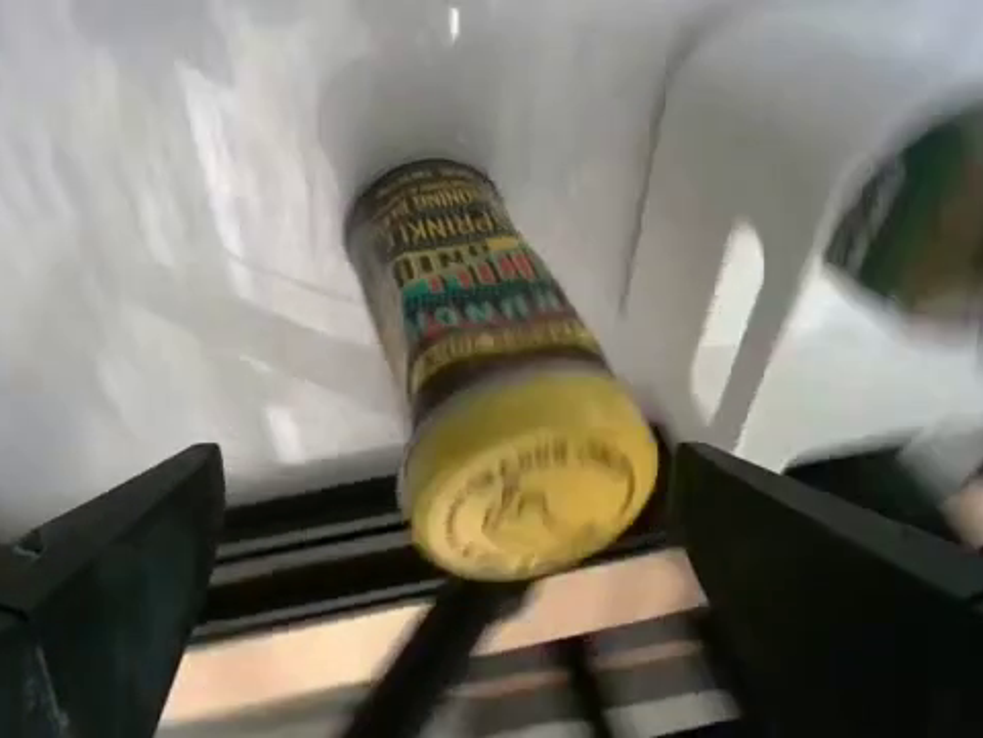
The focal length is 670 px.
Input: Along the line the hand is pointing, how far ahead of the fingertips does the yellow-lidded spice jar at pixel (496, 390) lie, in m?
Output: 0.016 m.
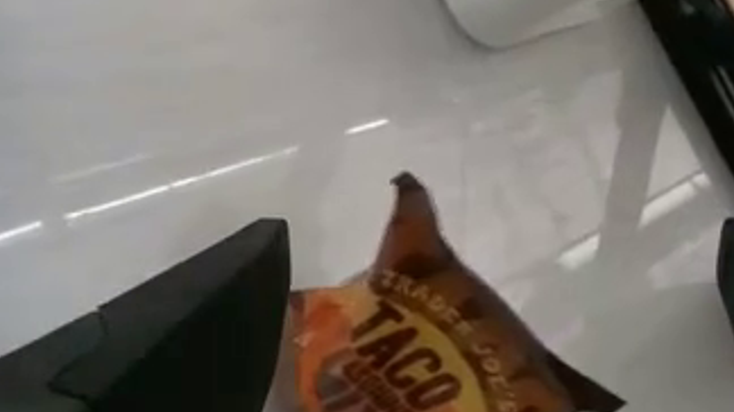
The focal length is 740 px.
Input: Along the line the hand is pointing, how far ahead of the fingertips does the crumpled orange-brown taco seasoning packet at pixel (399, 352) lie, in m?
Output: 0.065 m.
